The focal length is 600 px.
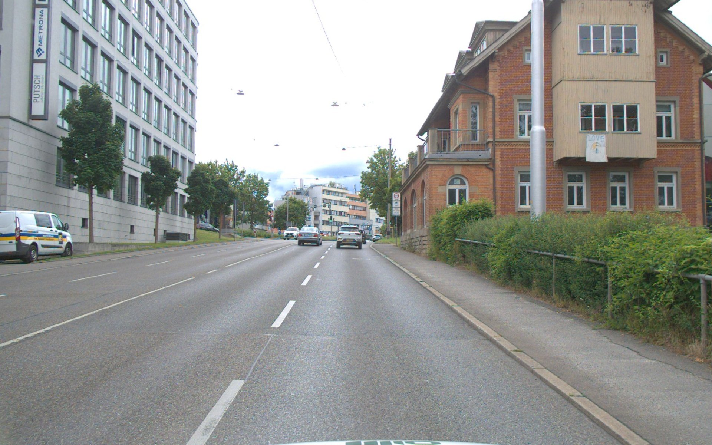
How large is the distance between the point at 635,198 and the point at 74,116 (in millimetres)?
28925

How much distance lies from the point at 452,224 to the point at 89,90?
21.8 m

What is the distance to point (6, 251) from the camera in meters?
22.6

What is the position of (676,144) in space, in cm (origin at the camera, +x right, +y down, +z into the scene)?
(1532, -343, 2913)

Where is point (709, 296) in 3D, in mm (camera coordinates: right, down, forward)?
(3963, 837, 6823)

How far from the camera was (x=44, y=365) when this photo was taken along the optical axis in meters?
6.24

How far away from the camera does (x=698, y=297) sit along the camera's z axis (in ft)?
20.6

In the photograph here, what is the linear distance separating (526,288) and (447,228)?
1005 cm

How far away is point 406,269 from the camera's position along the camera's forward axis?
2077cm

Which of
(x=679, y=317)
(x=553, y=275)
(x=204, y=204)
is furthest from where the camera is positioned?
(x=204, y=204)

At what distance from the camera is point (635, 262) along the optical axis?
837 centimetres

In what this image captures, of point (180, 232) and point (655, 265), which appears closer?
point (655, 265)

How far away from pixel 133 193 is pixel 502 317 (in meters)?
40.9

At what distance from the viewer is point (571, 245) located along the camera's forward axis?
10.9 metres

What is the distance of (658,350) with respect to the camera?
23.6ft

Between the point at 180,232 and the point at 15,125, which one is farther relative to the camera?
the point at 180,232

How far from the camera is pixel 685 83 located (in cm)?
2934

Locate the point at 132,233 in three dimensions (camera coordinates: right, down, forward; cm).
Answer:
(-1709, 105, 4457)

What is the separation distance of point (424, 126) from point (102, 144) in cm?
1968

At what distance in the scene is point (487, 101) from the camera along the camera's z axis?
2937 centimetres

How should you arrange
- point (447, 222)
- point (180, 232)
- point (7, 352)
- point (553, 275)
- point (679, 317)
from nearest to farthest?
point (7, 352)
point (679, 317)
point (553, 275)
point (447, 222)
point (180, 232)

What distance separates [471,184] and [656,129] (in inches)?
374

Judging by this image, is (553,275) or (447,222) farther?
(447,222)
